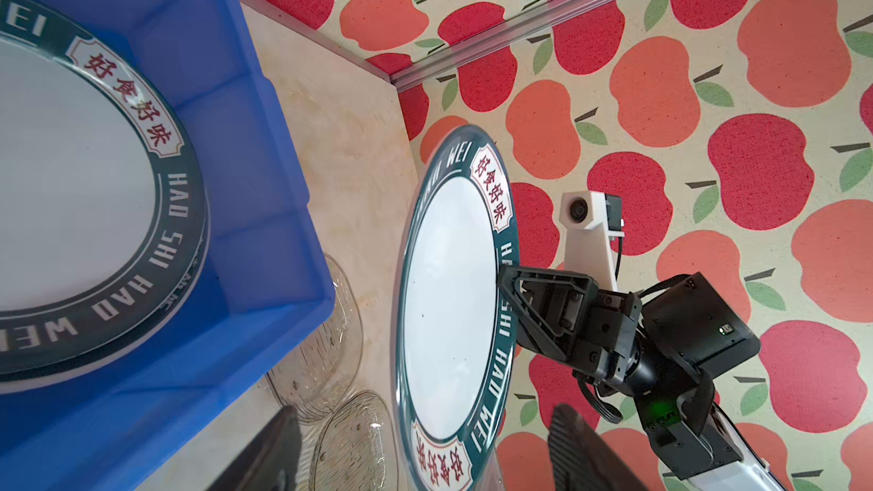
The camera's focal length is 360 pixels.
Q: Which side of centre, right or left, is the only one the part of the plastic bin at x=34, y=459 is present in?
A: Left.
Q: Would the test x > width / 2 evaluate to true for the plastic bin at x=34, y=459?
A: No.
